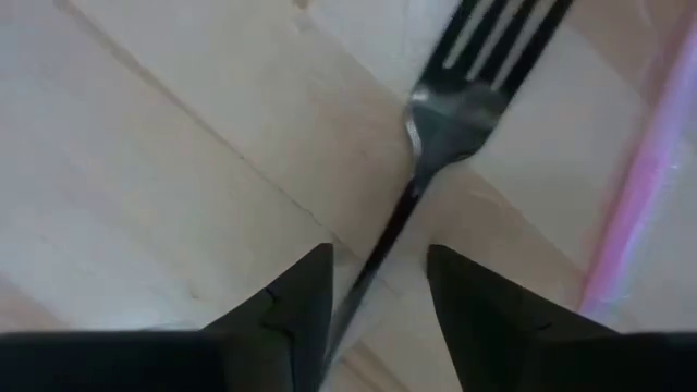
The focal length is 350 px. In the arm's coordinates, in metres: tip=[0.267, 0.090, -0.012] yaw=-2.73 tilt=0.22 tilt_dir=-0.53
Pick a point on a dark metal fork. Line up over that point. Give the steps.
Dark metal fork: at (457, 109)
Spot straight below the gripper: (386, 255)
Offset right in the image ≈ 0.020 m
Offset up in the image ≈ 0.045 m
Image right, in the arm's axes = (cos(yaw), sin(yaw)) = (cos(-2.73), sin(-2.73)) = (-0.916, -0.400)
Image up, in the arm's axes = (-sin(yaw), cos(yaw)) = (0.400, -0.916)
Move = offset right × image right + offset up × image up = 0.020 × (-0.916, -0.400) + 0.045 × (0.400, -0.916) = (0.000, -0.049) m
Target = tip + move = (0.267, 0.090) + (0.000, -0.049) = (0.267, 0.041) m
Distance to move = √(0.000² + (-0.049)²) = 0.049 m
Lined up before moving (within 0.02 m)? 0.049 ≥ 0.02, so no
